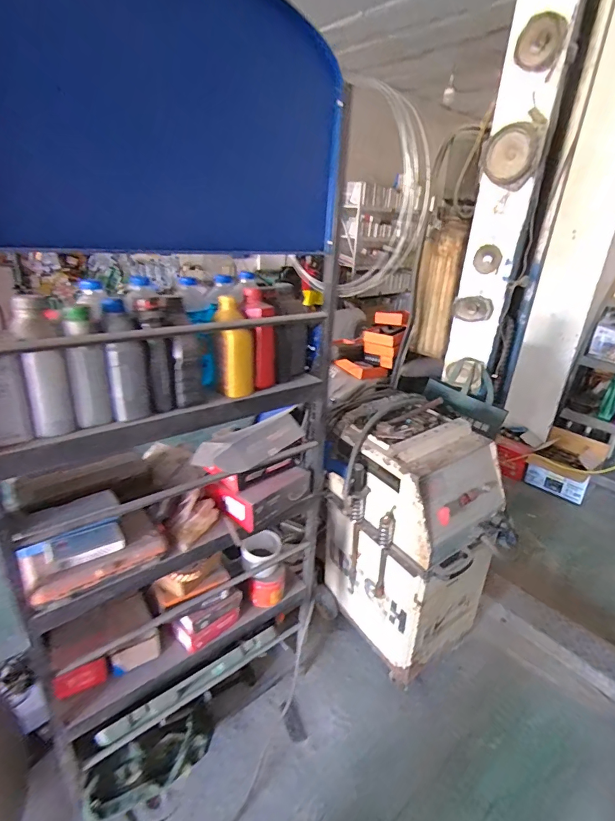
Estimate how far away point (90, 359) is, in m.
0.729
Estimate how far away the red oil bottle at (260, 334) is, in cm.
97.3
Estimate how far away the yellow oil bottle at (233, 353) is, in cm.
94.2
